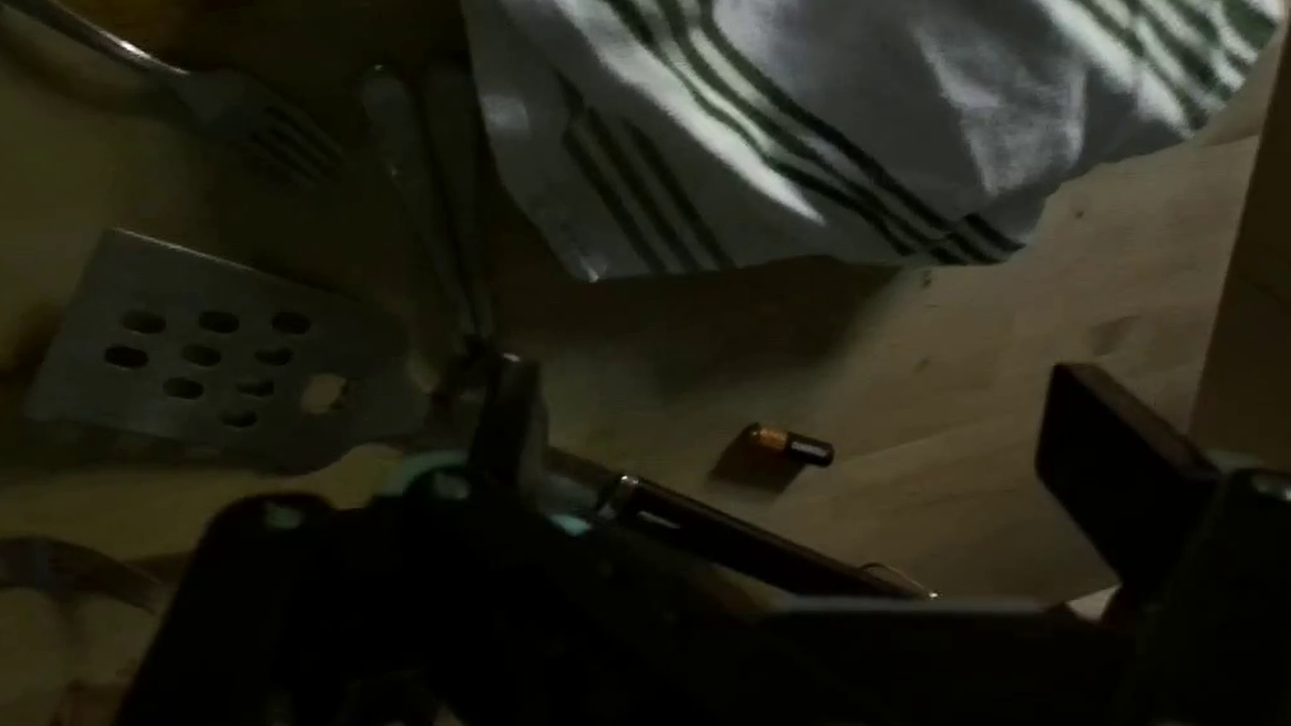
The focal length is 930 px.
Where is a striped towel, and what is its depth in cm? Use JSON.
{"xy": [829, 35], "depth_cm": 33.7}
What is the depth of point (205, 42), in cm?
32.2
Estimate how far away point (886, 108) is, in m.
0.344
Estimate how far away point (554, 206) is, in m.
0.365
